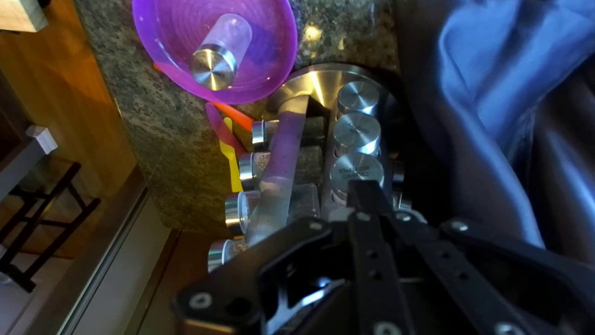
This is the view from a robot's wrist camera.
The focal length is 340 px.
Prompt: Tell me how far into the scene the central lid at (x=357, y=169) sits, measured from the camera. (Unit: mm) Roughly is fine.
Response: 276 millimetres.

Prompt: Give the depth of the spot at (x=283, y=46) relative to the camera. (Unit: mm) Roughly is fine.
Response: 395 millimetres.

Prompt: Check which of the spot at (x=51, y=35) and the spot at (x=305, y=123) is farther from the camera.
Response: The spot at (x=51, y=35).

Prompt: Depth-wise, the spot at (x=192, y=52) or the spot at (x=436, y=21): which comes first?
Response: The spot at (x=436, y=21).

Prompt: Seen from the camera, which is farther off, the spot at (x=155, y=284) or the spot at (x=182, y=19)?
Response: The spot at (x=155, y=284).

